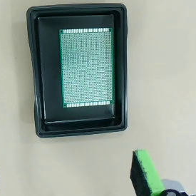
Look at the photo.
Operator: How wide do my fingers need to spread to hold the green board seen at 86,67? Roughly is fine.
Robot: Probably around 79 mm.
Operator: The green board seen at 86,67, length end to end? Roughly is fine.
Robot: Around 120 mm long.
